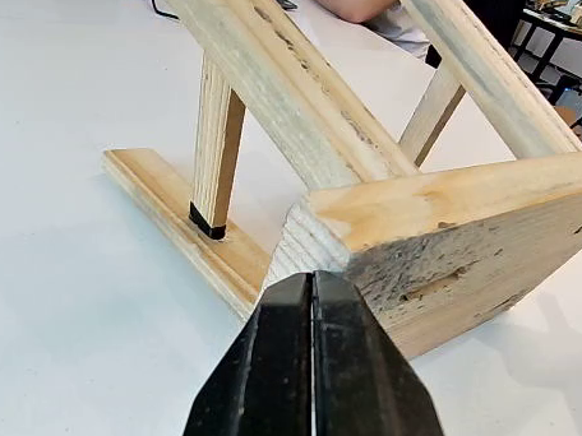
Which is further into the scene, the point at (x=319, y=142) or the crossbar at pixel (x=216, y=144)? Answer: The crossbar at pixel (x=216, y=144) is the more distant one.
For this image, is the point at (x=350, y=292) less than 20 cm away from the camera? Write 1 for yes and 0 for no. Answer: 1
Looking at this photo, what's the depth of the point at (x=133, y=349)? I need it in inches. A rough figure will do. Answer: Roughly 7 in.
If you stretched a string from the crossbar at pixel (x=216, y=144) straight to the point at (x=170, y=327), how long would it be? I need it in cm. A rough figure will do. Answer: My estimate is 10 cm.
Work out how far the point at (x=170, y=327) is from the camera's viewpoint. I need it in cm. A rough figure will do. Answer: Roughly 20 cm.
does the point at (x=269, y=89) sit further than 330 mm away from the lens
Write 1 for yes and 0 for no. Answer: 0
